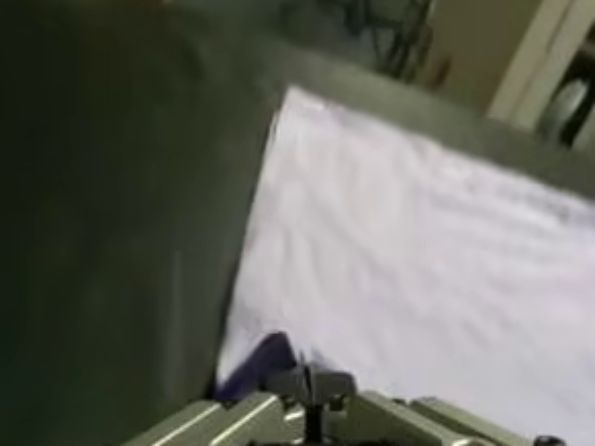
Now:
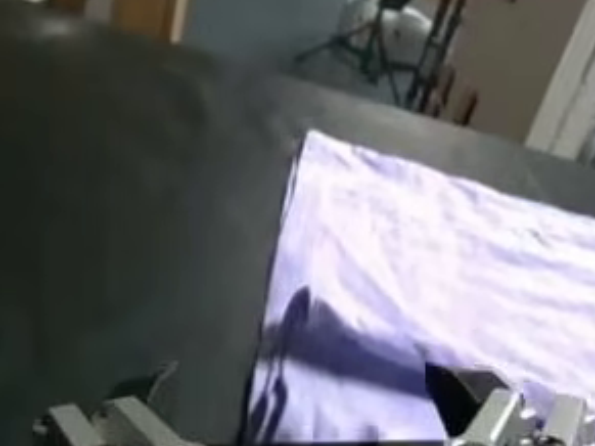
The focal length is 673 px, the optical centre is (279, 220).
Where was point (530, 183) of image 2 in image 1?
[474, 143]
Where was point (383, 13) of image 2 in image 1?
out of view
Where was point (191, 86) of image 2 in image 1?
[189, 44]
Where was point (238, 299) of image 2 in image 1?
[227, 220]
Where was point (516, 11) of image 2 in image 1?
out of view
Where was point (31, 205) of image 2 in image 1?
[66, 140]
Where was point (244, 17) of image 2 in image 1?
out of view
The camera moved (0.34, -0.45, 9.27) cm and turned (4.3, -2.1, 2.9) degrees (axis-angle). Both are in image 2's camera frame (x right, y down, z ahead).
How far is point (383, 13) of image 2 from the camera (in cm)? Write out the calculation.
In image 1: out of view, so can't triangulate
Depth by eye ≈ 362.9 cm
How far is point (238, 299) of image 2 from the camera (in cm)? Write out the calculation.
In image 1: (227, 220)
Lens distortion: small
With the camera's turn undone = (227, 220) rotated by (-4.3, 2.1, -2.9) degrees = (253, 273)
Shift in y = 273 − 299 = -26 px
Pixels from centre = 273 − 220 = 53 px
Depth = (focal length × move down − pixels from centre × move ahead) / shift = (673 × (-0.45) − 53 × 9.27) / (-26) = (-302.85 − 491.31) / (-26) = -794.16 / (-26) = 30.5 cm
